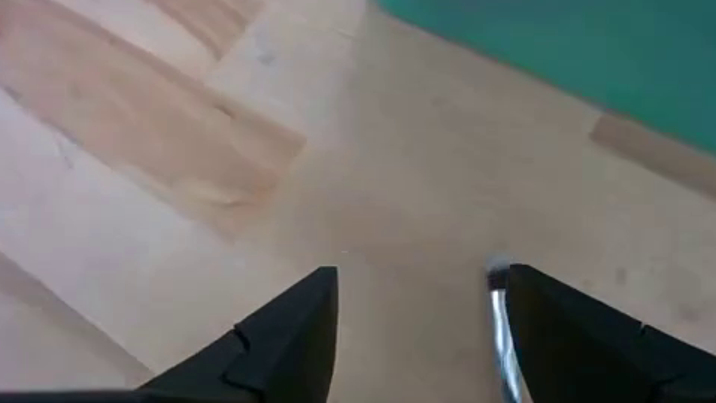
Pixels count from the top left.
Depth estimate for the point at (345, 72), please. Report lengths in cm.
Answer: about 17.7cm
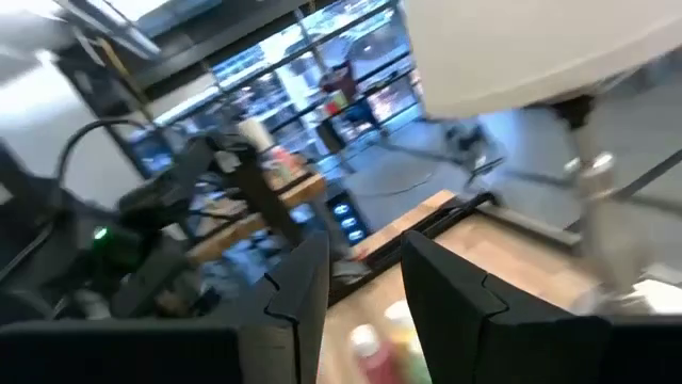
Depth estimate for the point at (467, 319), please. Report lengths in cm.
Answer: about 6.4cm
